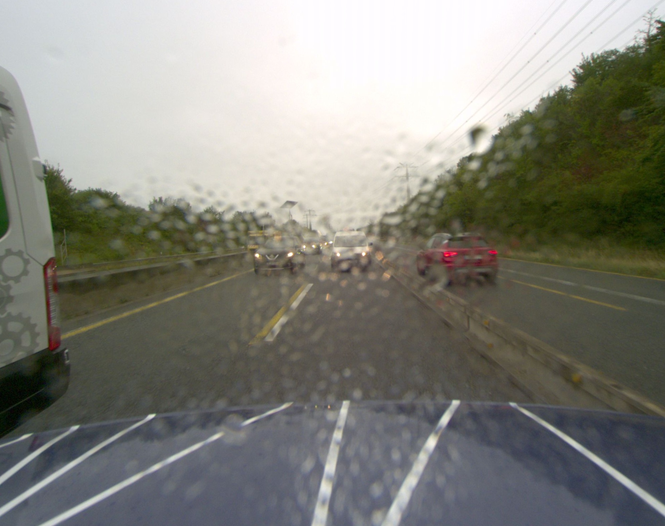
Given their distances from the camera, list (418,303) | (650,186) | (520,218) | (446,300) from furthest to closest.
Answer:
(520,218) > (650,186) > (418,303) > (446,300)

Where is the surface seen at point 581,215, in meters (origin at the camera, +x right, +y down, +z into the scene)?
(12.94, -2.47, 16.05)

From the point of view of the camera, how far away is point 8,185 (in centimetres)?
209

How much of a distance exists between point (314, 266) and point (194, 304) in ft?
32.8

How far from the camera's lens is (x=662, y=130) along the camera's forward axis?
463 inches

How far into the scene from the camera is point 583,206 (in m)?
16.7

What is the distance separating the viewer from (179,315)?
773 centimetres

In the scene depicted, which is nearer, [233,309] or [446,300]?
[446,300]

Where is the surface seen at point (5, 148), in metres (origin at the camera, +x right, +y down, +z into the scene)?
(-2.06, -0.73, 2.10)

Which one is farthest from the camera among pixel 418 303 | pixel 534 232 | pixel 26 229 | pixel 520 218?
pixel 520 218

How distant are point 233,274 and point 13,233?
14.1m

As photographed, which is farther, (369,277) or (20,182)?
(369,277)

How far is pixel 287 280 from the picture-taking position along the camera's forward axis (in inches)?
513

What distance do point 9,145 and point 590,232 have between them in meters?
21.0

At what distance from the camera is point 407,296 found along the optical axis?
8.62 metres

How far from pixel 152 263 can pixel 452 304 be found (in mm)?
42420

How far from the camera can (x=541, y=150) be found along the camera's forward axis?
2811 cm

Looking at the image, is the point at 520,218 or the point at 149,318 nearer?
the point at 149,318

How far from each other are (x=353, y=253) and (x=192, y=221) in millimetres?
63361

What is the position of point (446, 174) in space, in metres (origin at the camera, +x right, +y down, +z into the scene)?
(22.81, -17.53, 62.25)

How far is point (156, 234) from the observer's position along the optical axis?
54303mm

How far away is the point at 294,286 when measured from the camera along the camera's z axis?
11257 millimetres

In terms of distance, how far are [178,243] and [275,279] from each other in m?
48.6
